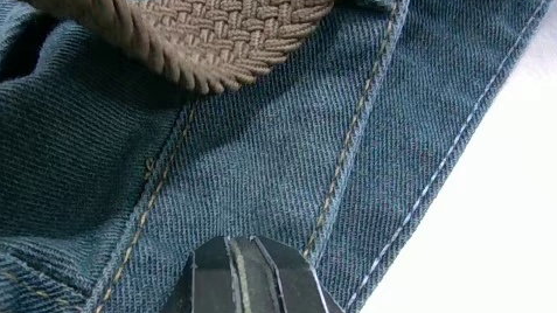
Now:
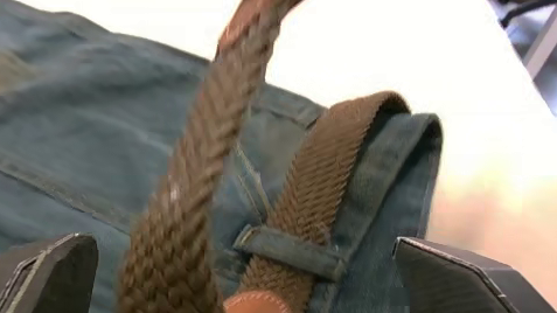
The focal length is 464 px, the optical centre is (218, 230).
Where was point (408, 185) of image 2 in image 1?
out of view
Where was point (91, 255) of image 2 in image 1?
on the gripper
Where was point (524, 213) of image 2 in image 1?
out of view
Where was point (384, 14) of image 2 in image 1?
out of view
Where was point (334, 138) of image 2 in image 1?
out of view
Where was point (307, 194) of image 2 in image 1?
out of view
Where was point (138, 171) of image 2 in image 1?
out of view
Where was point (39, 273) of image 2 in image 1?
on the gripper
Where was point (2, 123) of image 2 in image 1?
out of view
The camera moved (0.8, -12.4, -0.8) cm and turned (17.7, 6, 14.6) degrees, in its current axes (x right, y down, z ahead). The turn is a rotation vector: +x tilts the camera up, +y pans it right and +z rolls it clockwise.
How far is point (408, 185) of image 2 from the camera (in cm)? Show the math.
In image 1: out of view, so can't triangulate
Depth: about 24.9 cm
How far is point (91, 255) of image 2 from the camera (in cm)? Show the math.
In image 1: it moves with the camera, so can't triangulate
Depth: about 9.9 cm
